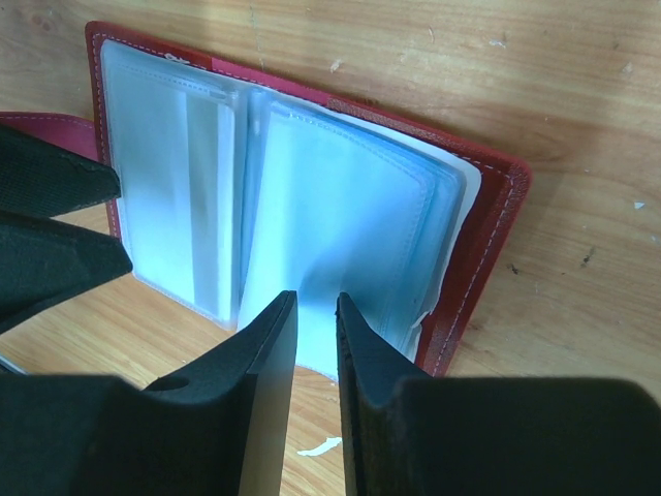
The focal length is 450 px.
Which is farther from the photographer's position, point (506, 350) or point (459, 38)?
point (506, 350)

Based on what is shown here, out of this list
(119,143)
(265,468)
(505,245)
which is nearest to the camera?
(265,468)

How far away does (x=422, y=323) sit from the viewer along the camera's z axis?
14.3cm

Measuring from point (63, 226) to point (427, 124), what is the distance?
10.7 centimetres

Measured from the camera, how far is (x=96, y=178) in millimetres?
169

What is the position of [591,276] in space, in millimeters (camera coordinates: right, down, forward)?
(68, 7, 114)

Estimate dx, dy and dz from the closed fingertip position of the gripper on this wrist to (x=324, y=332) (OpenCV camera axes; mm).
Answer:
(4, 12, 12)

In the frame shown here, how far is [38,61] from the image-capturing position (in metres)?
0.185

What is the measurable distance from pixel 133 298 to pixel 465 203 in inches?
7.09

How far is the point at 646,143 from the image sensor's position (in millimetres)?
96

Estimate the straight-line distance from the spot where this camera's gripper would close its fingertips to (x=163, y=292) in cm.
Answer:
8.1

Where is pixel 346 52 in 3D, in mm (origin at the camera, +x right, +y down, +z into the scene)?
(4, -53, 120)

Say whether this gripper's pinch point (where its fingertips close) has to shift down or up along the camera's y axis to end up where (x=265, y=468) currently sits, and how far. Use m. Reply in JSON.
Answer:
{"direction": "down", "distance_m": 0.027}

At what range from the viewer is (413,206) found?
0.123 meters

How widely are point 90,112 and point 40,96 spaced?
0.108ft

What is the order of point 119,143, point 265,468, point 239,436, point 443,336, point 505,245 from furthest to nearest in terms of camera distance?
point 119,143 > point 443,336 > point 505,245 > point 265,468 > point 239,436

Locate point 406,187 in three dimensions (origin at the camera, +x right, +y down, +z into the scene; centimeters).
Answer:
(2.1, -1.7, 12.2)

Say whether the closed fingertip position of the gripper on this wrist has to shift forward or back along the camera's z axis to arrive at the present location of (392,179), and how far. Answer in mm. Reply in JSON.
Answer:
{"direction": "back", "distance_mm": 26}

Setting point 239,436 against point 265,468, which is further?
point 265,468

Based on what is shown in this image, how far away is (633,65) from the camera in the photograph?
0.092 m

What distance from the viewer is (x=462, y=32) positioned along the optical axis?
10.5cm

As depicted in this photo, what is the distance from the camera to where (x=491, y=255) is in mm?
124

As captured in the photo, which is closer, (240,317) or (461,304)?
(461,304)

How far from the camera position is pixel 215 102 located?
138 mm

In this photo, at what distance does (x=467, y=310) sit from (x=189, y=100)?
11.0 centimetres

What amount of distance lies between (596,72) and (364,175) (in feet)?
0.197
